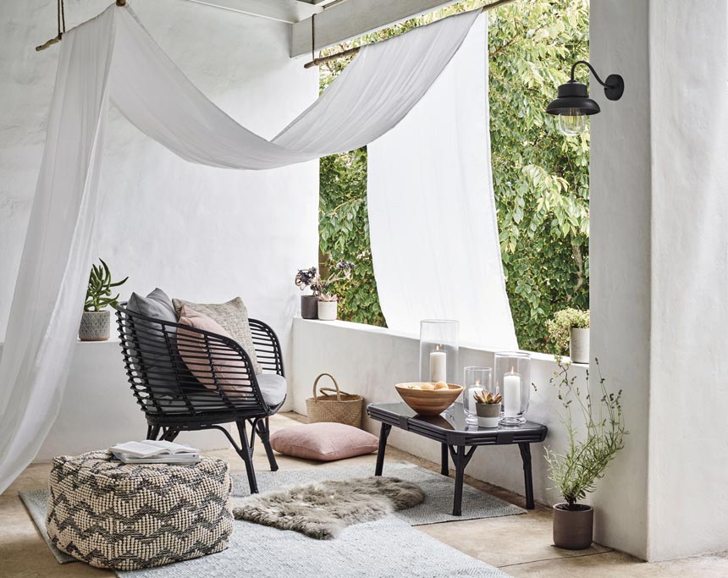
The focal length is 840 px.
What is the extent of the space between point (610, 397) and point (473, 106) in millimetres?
1664

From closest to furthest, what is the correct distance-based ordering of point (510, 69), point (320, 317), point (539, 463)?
1. point (539, 463)
2. point (320, 317)
3. point (510, 69)

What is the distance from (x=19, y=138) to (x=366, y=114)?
2207 mm

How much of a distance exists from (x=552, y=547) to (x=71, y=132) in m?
2.56

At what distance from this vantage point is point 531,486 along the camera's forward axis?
11.8 feet

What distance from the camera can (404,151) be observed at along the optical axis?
15.2 ft

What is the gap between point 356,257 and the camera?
303 inches

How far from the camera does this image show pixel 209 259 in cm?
555

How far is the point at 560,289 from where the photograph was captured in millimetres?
7344

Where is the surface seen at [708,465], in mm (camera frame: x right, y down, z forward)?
(1270, 650, 3100)

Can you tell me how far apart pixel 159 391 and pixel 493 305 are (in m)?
1.65

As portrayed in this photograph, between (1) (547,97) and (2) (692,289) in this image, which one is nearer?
(2) (692,289)

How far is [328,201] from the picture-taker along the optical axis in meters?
7.72

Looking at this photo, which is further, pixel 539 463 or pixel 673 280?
pixel 539 463

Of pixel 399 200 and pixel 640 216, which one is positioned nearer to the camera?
pixel 640 216

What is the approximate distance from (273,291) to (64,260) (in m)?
2.51

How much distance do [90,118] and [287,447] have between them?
2.05m

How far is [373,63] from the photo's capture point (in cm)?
375

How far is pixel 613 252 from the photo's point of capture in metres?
3.08

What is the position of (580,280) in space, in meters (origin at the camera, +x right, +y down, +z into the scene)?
(1.88, -0.07, 7.31)

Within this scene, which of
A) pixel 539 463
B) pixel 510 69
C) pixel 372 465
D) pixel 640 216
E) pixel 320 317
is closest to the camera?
pixel 640 216

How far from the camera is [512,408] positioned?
3.59 meters

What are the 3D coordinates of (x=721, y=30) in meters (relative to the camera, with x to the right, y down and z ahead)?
(1.33, -0.96, 3.12)
